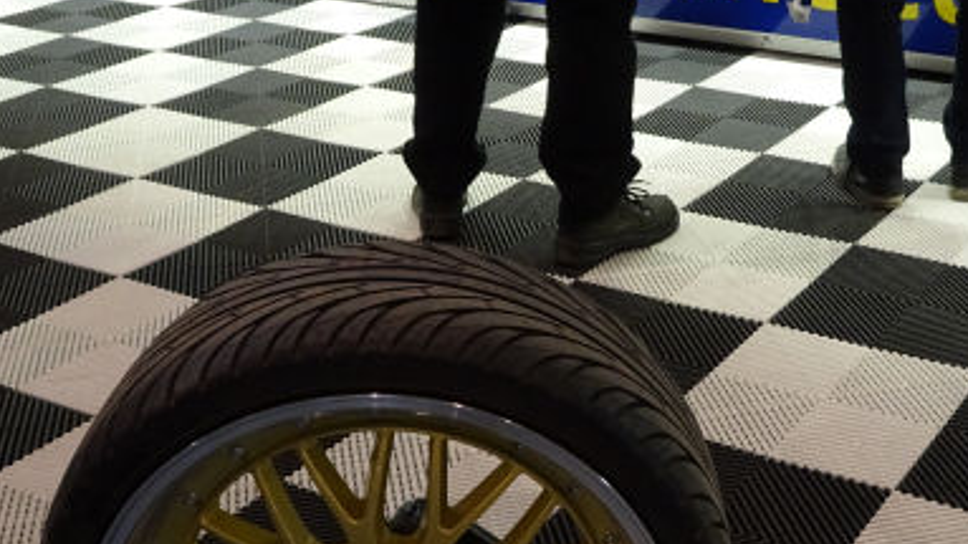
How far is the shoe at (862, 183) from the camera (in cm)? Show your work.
Edges: (832, 163), (903, 200)
True size parallel to the image plane ≈ 18.0 cm
Size in pixels = √((903 - 832)² + (200 - 163)²) = 80 px
Focal length ≈ 1400 px
Distance from the camera = focal length × true size / size in pixels = 1400 × 18.0 / 80 = 315.0 cm
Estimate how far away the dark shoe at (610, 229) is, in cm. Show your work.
Edges: (552, 261), (675, 203)
True size parallel to the image plane ≈ 27.4 cm
Size in pixels = √((675 - 552)² + (261 - 203)²) = 136 px
Distance from the camera = focal length × true size / size in pixels = 1400 × 27.4 / 136 = 282.1 cm
